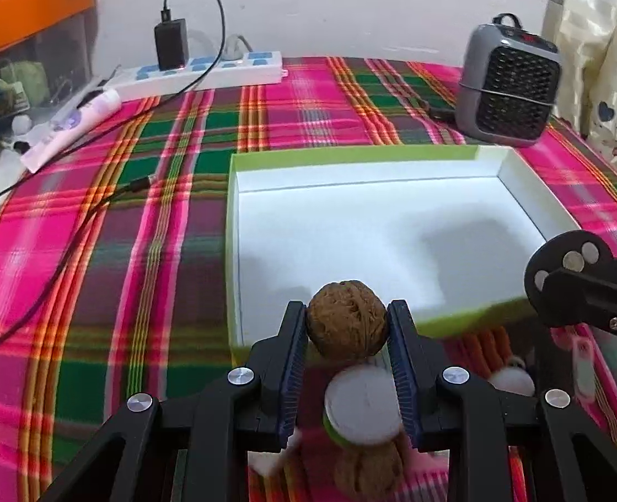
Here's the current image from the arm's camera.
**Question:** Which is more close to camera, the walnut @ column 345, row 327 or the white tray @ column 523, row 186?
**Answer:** The walnut.

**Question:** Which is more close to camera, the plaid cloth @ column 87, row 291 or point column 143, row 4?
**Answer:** The plaid cloth @ column 87, row 291.

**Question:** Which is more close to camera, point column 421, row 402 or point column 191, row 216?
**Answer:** Point column 421, row 402.

